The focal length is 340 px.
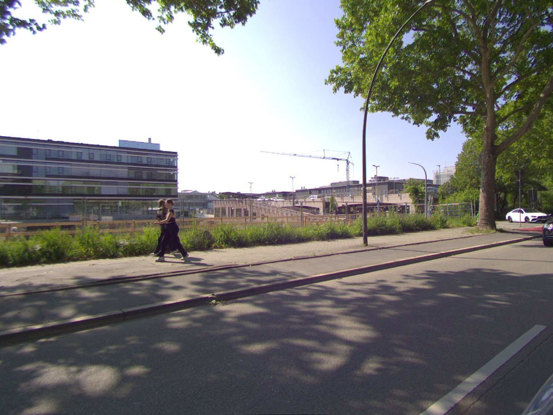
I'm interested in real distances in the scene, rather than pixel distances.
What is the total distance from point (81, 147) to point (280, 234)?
82.2 m

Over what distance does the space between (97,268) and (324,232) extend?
1015cm

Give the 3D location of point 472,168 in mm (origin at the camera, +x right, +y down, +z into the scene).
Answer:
(28763, -5481, 49220)

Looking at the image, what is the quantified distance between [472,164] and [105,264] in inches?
2104

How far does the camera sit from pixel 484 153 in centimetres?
2126

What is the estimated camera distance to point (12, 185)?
74.4 metres

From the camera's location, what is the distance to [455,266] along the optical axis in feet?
29.8

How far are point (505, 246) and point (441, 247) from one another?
3534 millimetres

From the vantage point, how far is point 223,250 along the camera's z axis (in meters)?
12.0

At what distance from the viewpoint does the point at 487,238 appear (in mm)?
16020

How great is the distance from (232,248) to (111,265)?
4475mm

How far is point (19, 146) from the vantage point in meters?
75.0

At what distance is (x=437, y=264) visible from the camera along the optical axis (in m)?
9.59

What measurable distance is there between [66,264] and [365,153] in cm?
1042

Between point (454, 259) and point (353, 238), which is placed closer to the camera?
point (454, 259)

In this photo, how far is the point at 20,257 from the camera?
30.6ft

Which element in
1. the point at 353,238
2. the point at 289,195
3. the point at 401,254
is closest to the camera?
the point at 401,254

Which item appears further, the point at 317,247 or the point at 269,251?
the point at 317,247

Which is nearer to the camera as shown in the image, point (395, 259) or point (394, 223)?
point (395, 259)

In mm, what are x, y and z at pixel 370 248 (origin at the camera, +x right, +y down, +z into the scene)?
(3393, 1416, 12209)

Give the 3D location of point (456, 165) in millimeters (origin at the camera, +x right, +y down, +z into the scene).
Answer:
(28391, -6359, 52926)

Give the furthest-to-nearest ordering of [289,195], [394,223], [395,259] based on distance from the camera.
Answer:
[289,195]
[394,223]
[395,259]

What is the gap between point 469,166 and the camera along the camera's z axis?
49.7 metres
